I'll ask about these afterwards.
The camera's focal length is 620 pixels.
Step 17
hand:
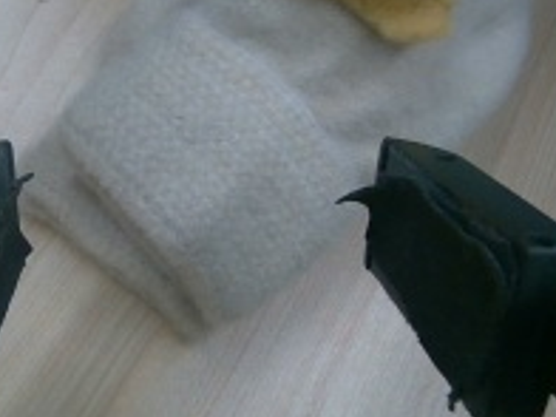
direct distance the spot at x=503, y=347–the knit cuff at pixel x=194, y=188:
0.099 metres
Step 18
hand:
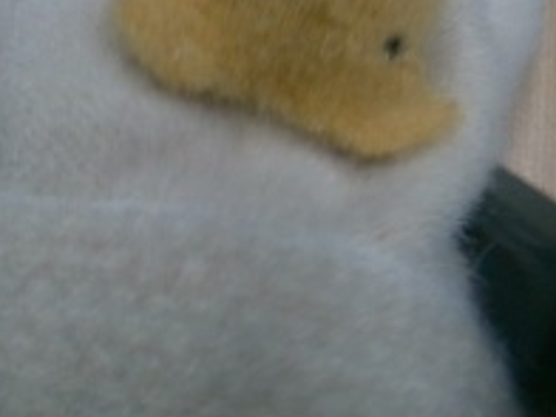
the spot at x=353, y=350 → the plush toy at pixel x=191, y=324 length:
0.019 metres
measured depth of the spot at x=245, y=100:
0.087 metres
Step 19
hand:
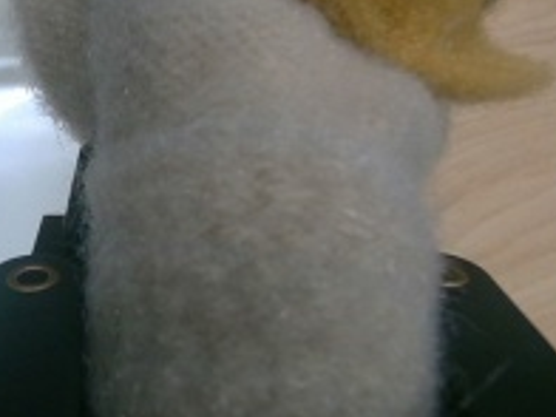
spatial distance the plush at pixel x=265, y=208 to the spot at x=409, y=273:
0.019 metres
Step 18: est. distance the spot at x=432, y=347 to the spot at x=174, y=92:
0.047 metres
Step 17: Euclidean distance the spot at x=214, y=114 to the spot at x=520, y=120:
0.142 metres
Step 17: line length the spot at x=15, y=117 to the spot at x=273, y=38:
0.087 metres
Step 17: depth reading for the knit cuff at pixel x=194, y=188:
0.166 metres
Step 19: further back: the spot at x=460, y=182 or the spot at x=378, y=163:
the spot at x=460, y=182
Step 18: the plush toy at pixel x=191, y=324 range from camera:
0.071 metres
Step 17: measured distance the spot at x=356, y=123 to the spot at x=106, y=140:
0.070 metres
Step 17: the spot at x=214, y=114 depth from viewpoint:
0.169 metres
